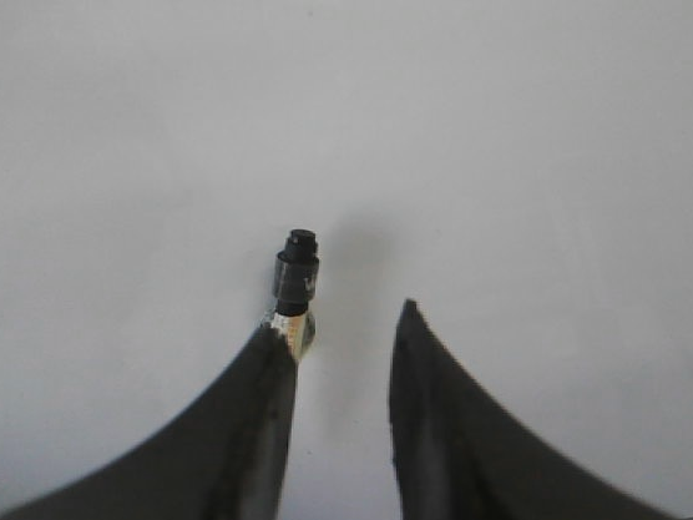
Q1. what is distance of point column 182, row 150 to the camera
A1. About 305 mm.

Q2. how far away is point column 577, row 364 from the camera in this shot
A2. About 357 mm.

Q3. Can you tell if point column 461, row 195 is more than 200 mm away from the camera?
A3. Yes.

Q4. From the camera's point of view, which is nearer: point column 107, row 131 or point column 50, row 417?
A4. Point column 107, row 131.

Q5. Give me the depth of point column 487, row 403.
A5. About 89 mm.

